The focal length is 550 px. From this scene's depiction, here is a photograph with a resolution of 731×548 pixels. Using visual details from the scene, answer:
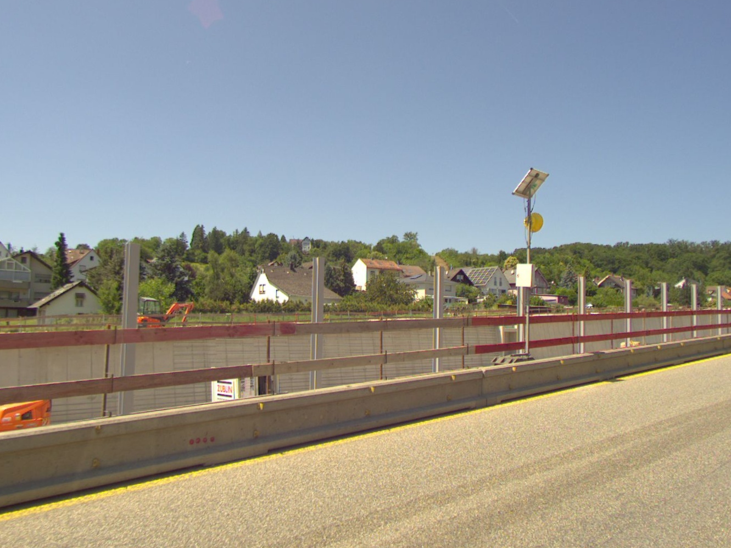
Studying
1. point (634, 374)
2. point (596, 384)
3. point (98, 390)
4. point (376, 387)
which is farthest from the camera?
point (376, 387)

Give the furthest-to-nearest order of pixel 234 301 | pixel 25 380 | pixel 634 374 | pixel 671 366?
1. pixel 234 301
2. pixel 25 380
3. pixel 671 366
4. pixel 634 374

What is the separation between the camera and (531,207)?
33.5 ft

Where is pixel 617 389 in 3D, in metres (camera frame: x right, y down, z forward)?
(4.08, 1.82, 9.20)

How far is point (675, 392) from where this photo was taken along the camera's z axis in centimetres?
888

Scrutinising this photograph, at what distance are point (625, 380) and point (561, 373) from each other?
1.68m

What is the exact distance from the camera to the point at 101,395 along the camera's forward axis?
97.3 ft

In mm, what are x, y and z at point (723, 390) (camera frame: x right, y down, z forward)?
(5778, 1823, 9304)

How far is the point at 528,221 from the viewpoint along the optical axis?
10.3 meters

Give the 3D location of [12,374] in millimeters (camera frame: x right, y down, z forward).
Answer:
(-18336, 5034, 26845)

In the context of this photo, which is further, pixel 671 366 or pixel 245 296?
pixel 245 296

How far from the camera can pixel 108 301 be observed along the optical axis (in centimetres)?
5637

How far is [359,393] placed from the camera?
34.9m

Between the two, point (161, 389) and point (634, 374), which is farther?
point (161, 389)

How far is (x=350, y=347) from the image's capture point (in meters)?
43.4

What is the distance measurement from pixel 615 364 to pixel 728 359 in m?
5.04

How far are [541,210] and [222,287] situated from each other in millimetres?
68836

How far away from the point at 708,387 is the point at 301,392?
3198 cm

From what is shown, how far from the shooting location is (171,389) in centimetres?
3253

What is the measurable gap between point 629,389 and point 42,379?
28.7m

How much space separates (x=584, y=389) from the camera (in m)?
9.12

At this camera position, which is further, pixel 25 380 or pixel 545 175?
pixel 25 380

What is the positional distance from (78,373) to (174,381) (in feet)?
18.6
